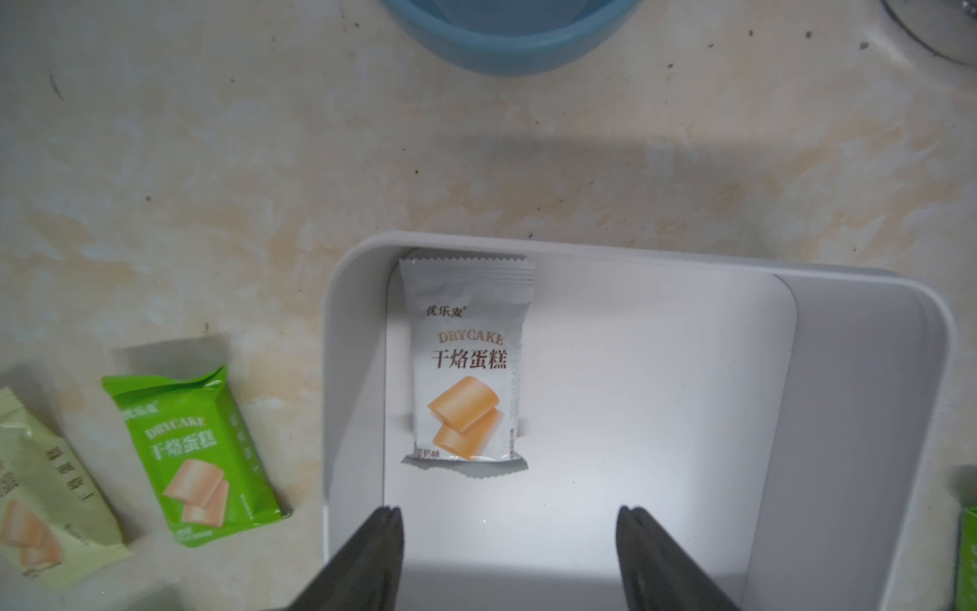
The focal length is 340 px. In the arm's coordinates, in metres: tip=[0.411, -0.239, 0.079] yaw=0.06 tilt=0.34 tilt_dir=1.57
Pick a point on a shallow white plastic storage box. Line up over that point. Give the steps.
Shallow white plastic storage box: at (730, 389)
Going straight down, the gripper lands at: (494, 433)
Error right in the picture ≈ 0.105 m
Error up in the picture ≈ 0.013 m
Picture right, in the arm's axes = (cos(yaw), sin(yaw)) = (cos(0.06), sin(0.06)) = (0.998, 0.060)
Picture up, in the arm's axes = (-sin(yaw), cos(yaw)) = (-0.060, 0.998)
Move = error right × picture right + error up × picture up = 0.105 × (0.998, 0.060) + 0.013 × (-0.060, 0.998) = (0.104, 0.019) m
New position = tip + move = (0.411, -0.239) + (0.104, 0.019) = (0.515, -0.220) m
Length of the move = √(0.104² + 0.019²) = 0.106 m
Already lined up (within 0.02 m)? 0.106 ≥ 0.02, so no
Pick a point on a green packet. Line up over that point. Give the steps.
Green packet: at (184, 423)
Going straight down, the gripper lands at: (494, 433)
Error right in the picture ≈ -0.134 m
Error up in the picture ≈ 0.003 m
Picture right, in the arm's axes = (cos(yaw), sin(yaw)) = (cos(0.06), sin(0.06)) = (0.998, 0.060)
Picture up, in the arm's axes = (-sin(yaw), cos(yaw)) = (-0.060, 0.998)
Move = error right × picture right + error up × picture up = -0.134 × (0.998, 0.060) + 0.003 × (-0.060, 0.998) = (-0.134, -0.005) m
New position = tip + move = (0.411, -0.239) + (-0.134, -0.005) = (0.277, -0.244) m
Length of the move = √((-0.134)² + (-0.005)²) = 0.134 m
Already lined up (within 0.02 m)? 0.134 ≥ 0.02, so no
